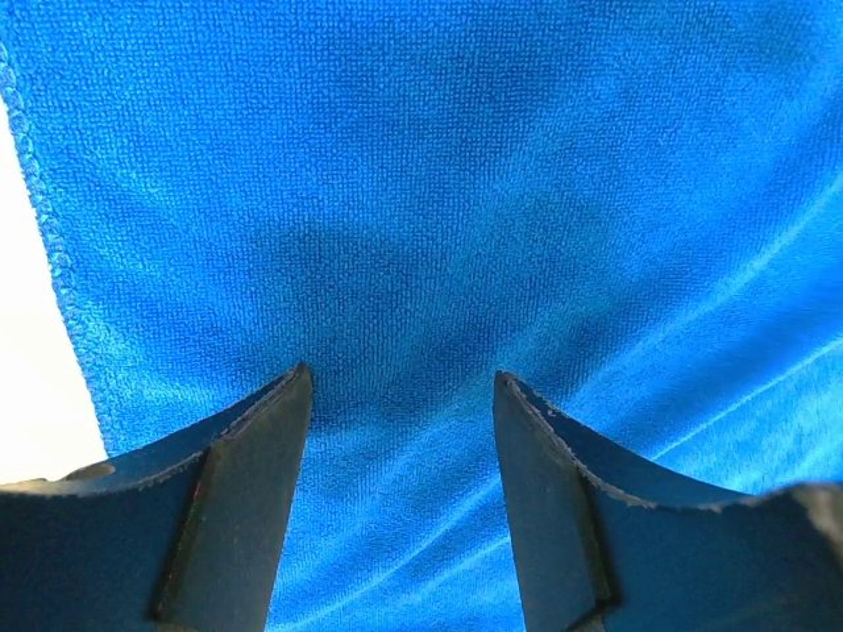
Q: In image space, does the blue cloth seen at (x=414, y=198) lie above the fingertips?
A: yes
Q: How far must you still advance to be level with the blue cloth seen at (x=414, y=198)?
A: 0.9 inches
